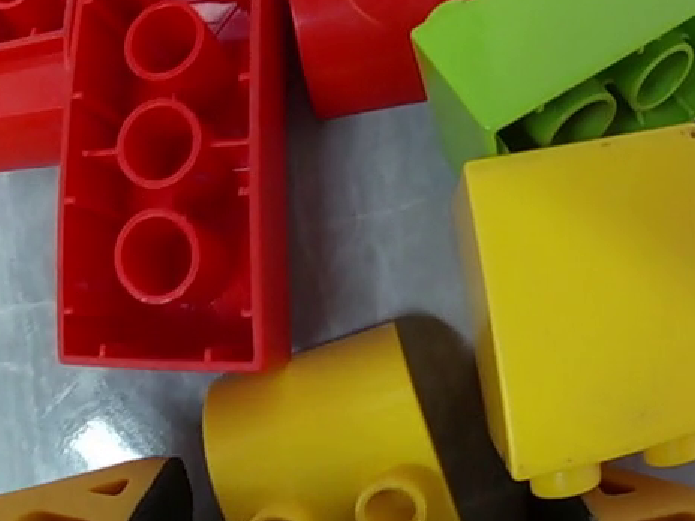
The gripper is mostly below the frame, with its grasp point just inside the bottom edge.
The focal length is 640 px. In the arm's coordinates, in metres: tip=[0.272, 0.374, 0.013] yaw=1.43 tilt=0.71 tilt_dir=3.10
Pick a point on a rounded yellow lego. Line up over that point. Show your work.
Rounded yellow lego: at (346, 496)
Going straight down, the gripper lands at: (370, 491)
Error right in the picture ≈ -0.003 m
Error up in the picture ≈ 0.004 m
Picture right, in the arm's axes = (cos(yaw), sin(yaw)) = (cos(1.43), sin(1.43)) = (0.140, 0.990)
Picture up, in the arm's axes = (-sin(yaw), cos(yaw)) = (-0.990, 0.140)
Move = error right × picture right + error up × picture up = -0.003 × (0.140, 0.990) + 0.004 × (-0.990, 0.140) = (-0.004, -0.002) m
New position = tip + move = (0.272, 0.374) + (-0.004, -0.002) = (0.268, 0.372) m
Length of the move = √((-0.004)² + (-0.002)²) = 0.004 m
Already lined up (within 0.02 m)? 0.004 < 0.02, so yes
